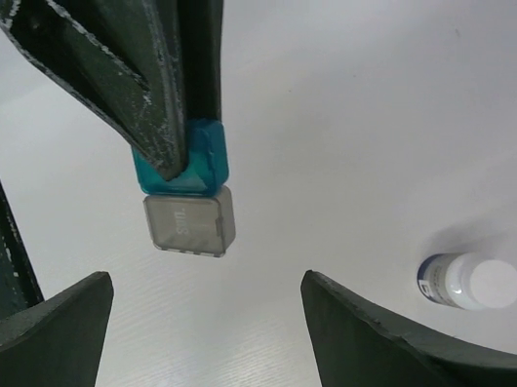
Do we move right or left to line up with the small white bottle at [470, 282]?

With the gripper as reference, the small white bottle at [470, 282] sits to the right.

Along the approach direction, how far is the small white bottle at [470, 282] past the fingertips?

Projected onto the approach axis, the distance from the fingertips to the small white bottle at [470, 282] comes to 7.9 cm.

